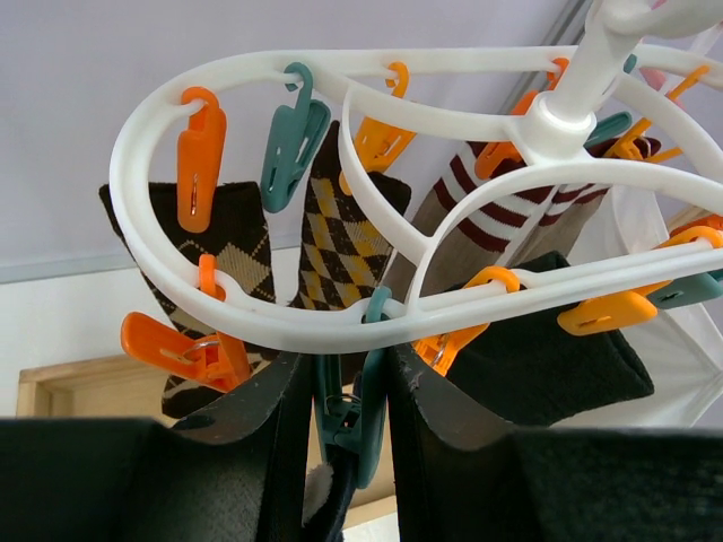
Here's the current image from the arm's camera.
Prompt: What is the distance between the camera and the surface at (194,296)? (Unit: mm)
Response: Roughly 114 mm from the viewpoint.

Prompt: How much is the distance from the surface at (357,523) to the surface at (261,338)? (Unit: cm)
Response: Roughly 43.4 cm in a straight line.

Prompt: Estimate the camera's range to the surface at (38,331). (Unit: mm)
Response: Somewhere near 531 mm.

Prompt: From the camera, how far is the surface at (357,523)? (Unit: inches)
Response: Around 18.5 in.

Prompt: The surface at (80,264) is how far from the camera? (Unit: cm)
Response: Roughly 59.5 cm from the viewpoint.

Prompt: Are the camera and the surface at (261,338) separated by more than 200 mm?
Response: no

